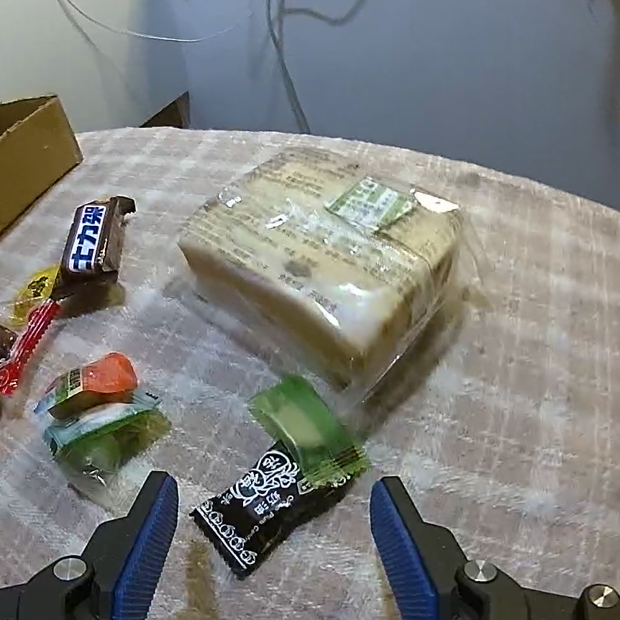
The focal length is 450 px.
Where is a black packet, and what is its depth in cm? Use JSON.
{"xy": [249, 519], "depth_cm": 13.9}
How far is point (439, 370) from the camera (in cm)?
16.7
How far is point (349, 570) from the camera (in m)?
0.131
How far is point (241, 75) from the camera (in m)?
0.630
